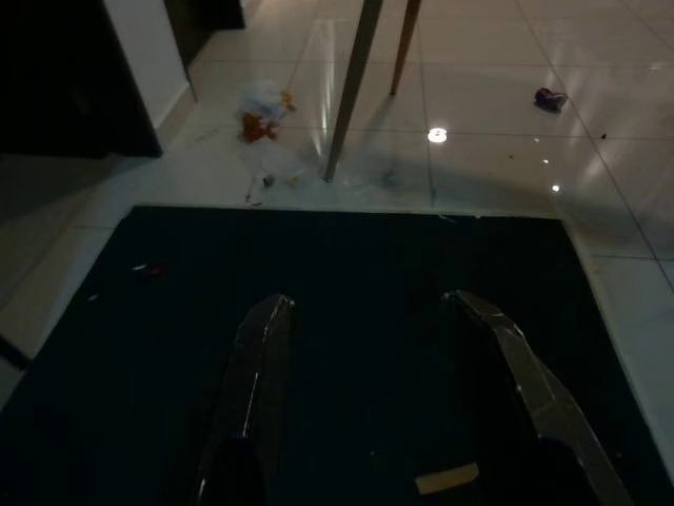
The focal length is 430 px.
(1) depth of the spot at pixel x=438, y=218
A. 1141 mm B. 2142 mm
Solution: A
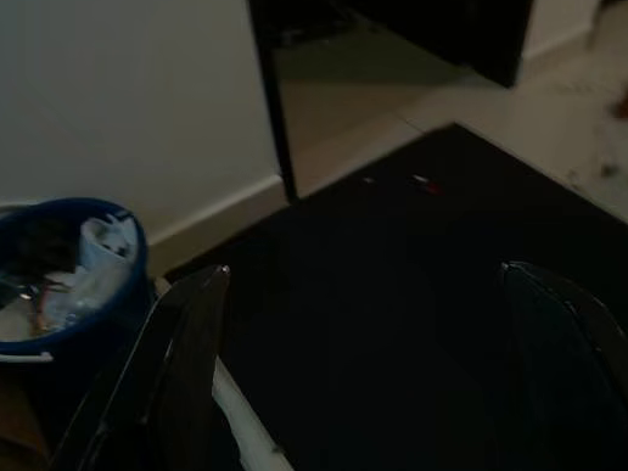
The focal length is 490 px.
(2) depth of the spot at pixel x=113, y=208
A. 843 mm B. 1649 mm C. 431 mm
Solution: A
